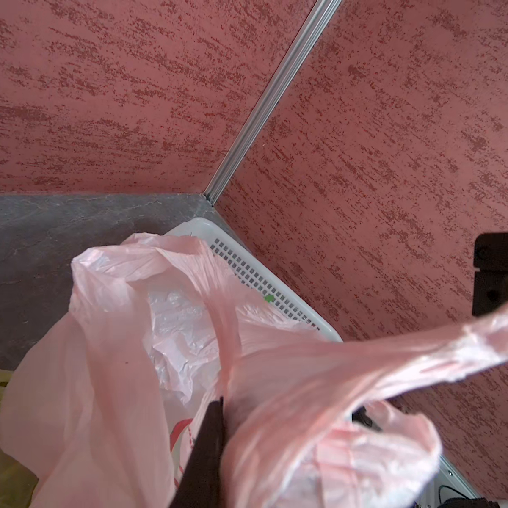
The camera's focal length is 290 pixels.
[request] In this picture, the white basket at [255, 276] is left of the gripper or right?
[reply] right
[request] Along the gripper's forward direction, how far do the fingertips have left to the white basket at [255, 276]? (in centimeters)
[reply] 39.1
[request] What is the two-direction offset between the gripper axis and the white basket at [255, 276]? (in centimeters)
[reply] right: 4.5 / down: 18.8
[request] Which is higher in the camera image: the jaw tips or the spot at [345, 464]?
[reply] the jaw tips
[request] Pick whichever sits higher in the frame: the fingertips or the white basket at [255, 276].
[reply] the white basket at [255, 276]
